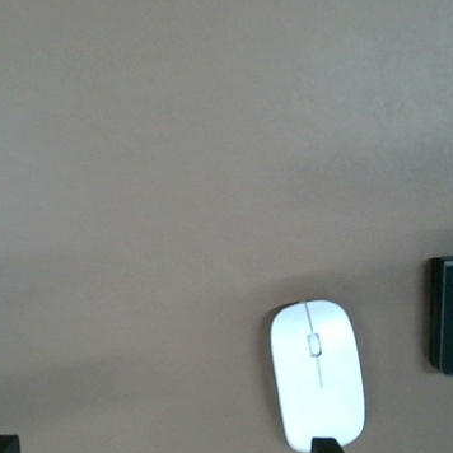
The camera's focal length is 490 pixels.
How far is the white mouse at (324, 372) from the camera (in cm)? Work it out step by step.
Actual size ≈ 5.7 cm
Edges: (276, 381), (360, 367)
Size in the image = √((360 - 276)² + (381 - 367)²) = 85 px
Distance = focal length × actual size / size in the image = 490 × 5.7 / 85 = 32.9 cm
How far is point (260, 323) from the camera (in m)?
0.349
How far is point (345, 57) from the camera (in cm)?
31.4
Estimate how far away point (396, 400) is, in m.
0.363
